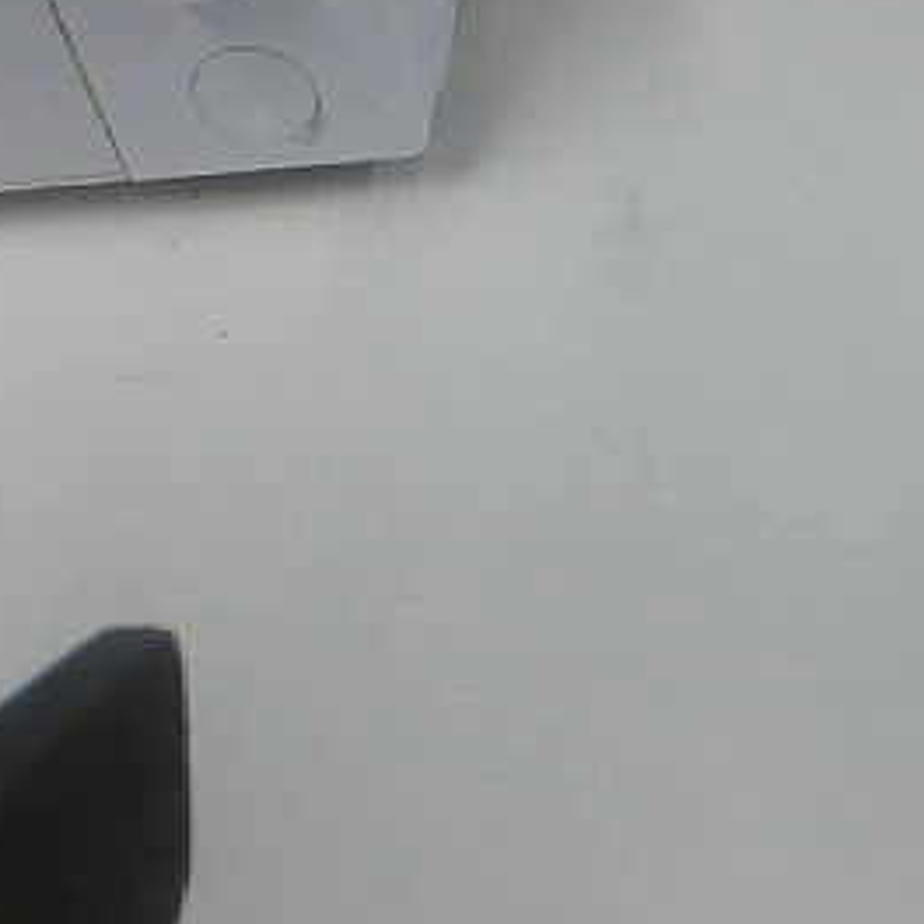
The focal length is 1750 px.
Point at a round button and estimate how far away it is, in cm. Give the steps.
Location: (250, 92)
Endpoints: (194, 96), (316, 96)
Apparent span = 316 - 194 = 122 px
Physical span ≈ 3.4 cm
Distance = focal length × physical span / apparent span = 1750 × 3.4 / 122 = 48.8 cm
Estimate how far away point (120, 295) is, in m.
0.521
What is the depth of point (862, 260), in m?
0.505
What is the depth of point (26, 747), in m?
0.095
